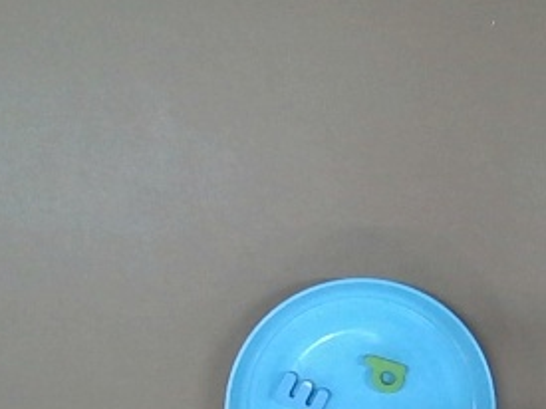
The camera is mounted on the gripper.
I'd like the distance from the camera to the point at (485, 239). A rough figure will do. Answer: In this image, the depth of the point at (485, 239) is roughly 57 cm.
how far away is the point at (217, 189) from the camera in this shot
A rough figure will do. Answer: The point at (217, 189) sits 59 cm from the camera.
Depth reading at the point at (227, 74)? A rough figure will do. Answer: Relative to the camera, the point at (227, 74) sits at a depth of 60 cm.
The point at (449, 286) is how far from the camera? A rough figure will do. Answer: In camera coordinates, the point at (449, 286) has a depth of 57 cm.
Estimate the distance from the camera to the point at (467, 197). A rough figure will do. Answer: The point at (467, 197) sits 58 cm from the camera.
